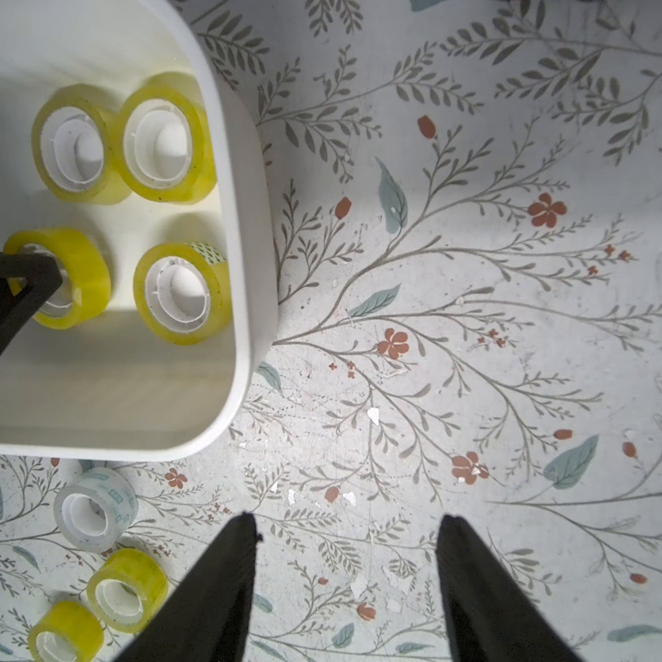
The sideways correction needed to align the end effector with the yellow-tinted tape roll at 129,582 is 14.8 cm to the left.
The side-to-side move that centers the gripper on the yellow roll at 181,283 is 9.5 cm to the left.
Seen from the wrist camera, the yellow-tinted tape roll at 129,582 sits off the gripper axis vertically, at 16.4 cm down.
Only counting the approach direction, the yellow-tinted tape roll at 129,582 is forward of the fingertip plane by 8.5 cm.
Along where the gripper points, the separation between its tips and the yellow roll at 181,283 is 12.8 cm.
